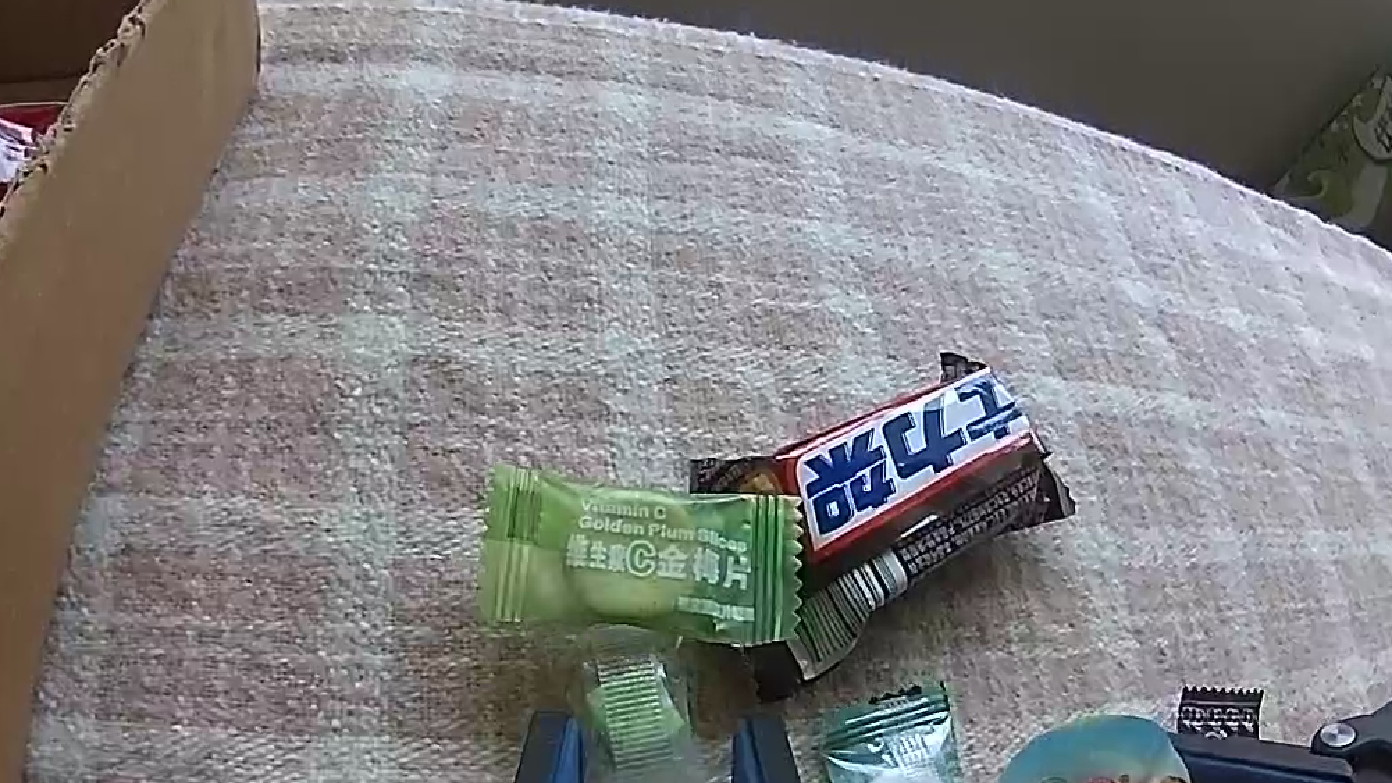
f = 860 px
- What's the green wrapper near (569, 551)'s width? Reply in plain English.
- I'd put it at 2.0 cm.
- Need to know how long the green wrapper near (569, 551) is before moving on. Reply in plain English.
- It comes to about 4.7 cm.
